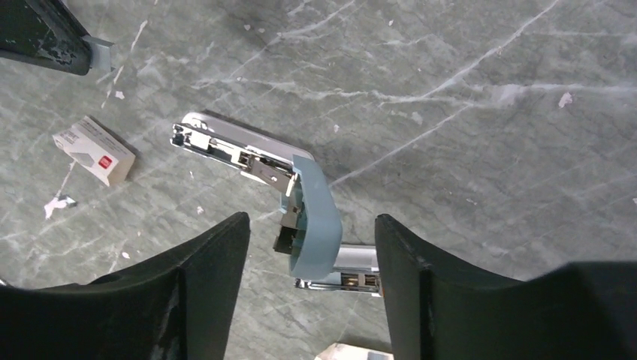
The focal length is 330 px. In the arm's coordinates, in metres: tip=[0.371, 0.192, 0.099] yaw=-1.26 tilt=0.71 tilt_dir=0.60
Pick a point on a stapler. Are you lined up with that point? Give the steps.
Stapler: pixel (330, 259)
Where the gripper would land, going straight down: (311, 219)
Error right in the image ≈ 0.014 m
Error up in the image ≈ -0.010 m
Image right, in the arm's axes = (cos(yaw), sin(yaw)) = (cos(-1.26), sin(-1.26)) = (0.306, -0.952)
Image up, in the arm's axes = (-sin(yaw), cos(yaw)) = (0.952, 0.306)
Move = error right × image right + error up × image up = 0.014 × (0.306, -0.952) + (-0.010) × (0.952, 0.306) = (-0.005, -0.016) m
New position = tip + move = (0.371, 0.192) + (-0.005, -0.016) = (0.366, 0.176) m
Distance to move = √((-0.005)² + (-0.016)²) = 0.017 m
Lined up (within 0.02 m)? 0.017 < 0.02, so yes
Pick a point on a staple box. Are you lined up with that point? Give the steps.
Staple box: pixel (87, 142)
Where the gripper would land, going straight down: (311, 219)
Error right in the image ≈ -0.201 m
Error up in the image ≈ 0.027 m
Image right, in the arm's axes = (cos(yaw), sin(yaw)) = (cos(-1.26), sin(-1.26)) = (0.306, -0.952)
Image up, in the arm's axes = (-sin(yaw), cos(yaw)) = (0.952, 0.306)
Move = error right × image right + error up × image up = -0.201 × (0.306, -0.952) + 0.027 × (0.952, 0.306) = (-0.036, 0.200) m
New position = tip + move = (0.371, 0.192) + (-0.036, 0.200) = (0.335, 0.392) m
Distance to move = √((-0.036)² + 0.200²) = 0.203 m
Lined up (within 0.02 m)? 0.203 ≥ 0.02, so no
